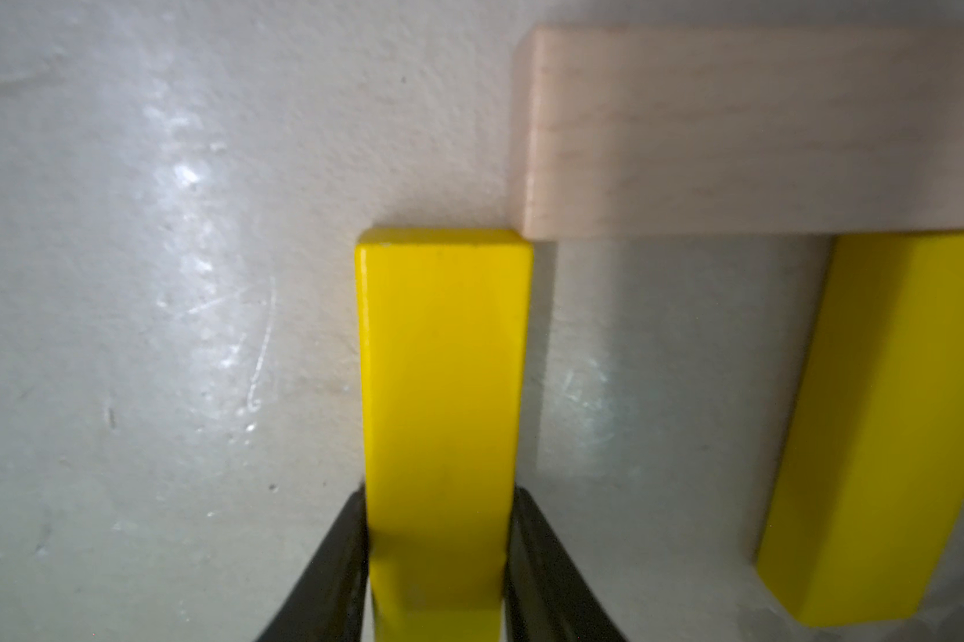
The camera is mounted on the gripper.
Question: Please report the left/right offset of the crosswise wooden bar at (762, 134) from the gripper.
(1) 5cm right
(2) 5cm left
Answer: (1)

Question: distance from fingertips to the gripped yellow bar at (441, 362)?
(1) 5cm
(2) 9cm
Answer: (1)

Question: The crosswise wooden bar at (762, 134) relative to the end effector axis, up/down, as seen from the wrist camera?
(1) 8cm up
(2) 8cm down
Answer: (1)

